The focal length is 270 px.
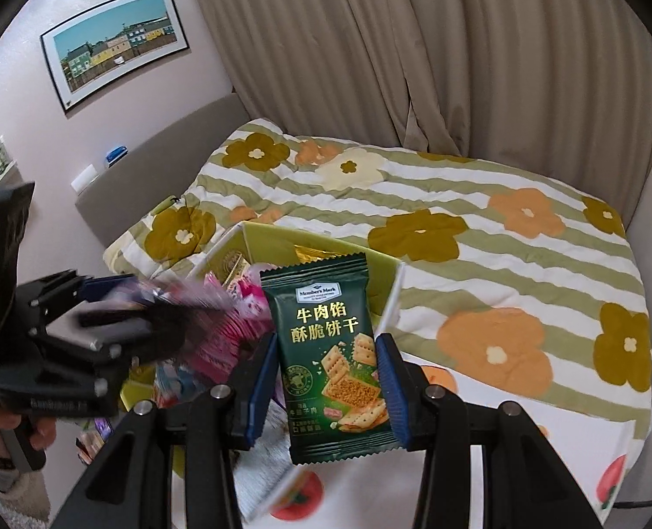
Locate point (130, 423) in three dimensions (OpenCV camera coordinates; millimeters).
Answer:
(-58, 46, 52)

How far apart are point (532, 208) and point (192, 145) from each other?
1507 millimetres

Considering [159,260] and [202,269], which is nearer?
[202,269]

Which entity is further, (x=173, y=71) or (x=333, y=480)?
(x=173, y=71)

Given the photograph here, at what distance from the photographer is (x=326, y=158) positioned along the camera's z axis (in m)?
1.150

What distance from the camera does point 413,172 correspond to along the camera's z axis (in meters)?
0.964

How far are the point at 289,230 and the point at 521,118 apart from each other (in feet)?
3.642

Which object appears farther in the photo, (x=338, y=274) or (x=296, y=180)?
(x=296, y=180)

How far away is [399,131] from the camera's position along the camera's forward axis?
1.147 meters

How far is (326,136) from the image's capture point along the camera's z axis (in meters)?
1.431

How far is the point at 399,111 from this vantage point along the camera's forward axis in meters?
1.055

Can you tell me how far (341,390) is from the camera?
10.2 centimetres

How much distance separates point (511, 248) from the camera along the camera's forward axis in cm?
62.9

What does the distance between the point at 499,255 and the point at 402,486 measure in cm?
63.2

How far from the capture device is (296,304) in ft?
0.388

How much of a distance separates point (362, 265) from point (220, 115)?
4.953 ft

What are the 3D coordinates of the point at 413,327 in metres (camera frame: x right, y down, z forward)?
(0.189, 0.134, 0.543)

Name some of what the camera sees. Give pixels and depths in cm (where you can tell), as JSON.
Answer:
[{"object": "dark green cracker packet", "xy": [329, 360], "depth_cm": 10.7}, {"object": "white tablecloth", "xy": [564, 447]}]
